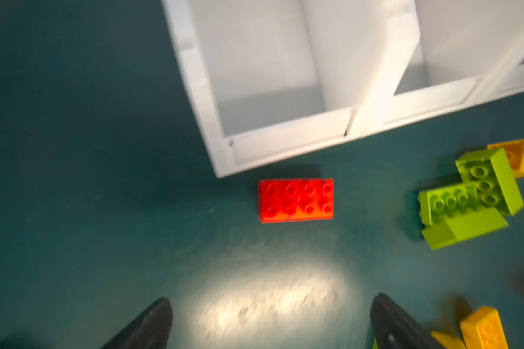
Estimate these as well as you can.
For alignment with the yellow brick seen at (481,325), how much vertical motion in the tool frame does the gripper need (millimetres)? 139 mm down.
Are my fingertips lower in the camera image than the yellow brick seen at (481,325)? No.
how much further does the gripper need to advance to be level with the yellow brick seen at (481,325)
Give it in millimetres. 63 mm.
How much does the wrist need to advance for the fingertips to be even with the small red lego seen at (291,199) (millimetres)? 79 mm.
